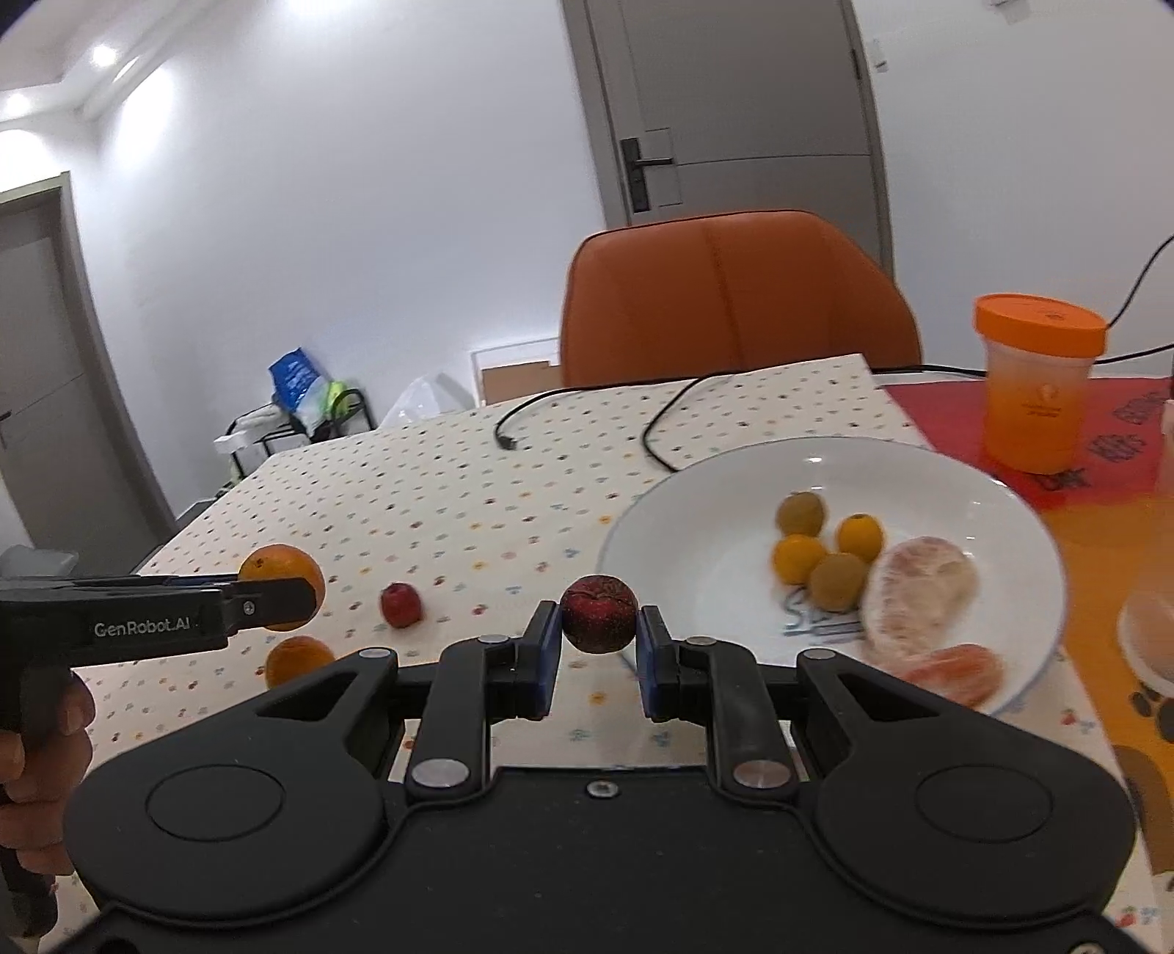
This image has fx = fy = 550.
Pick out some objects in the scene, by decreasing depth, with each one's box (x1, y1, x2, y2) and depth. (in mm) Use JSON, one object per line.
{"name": "blue plastic bag", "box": [269, 349, 329, 435], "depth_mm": 1758}
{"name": "gray door", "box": [568, 0, 887, 263], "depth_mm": 1323}
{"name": "brown leather chair", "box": [561, 211, 922, 387], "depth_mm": 666}
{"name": "white plate", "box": [598, 437, 1066, 713], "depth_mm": 273}
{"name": "small yellow fruit", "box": [776, 492, 826, 537], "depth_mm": 264}
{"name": "orange plastic jar", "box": [975, 294, 1107, 474], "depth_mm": 247}
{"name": "small yellow fruit", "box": [772, 534, 827, 586], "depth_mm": 240}
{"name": "small yellow fruit", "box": [836, 514, 885, 564], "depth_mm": 238}
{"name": "small yellow fruit", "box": [807, 553, 869, 613], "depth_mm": 217}
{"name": "peeled citrus segment", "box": [861, 536, 978, 666], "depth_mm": 204}
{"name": "peeled citrus segment", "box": [891, 644, 1003, 708], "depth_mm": 141}
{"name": "small brown fruit", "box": [561, 575, 638, 654], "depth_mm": 129}

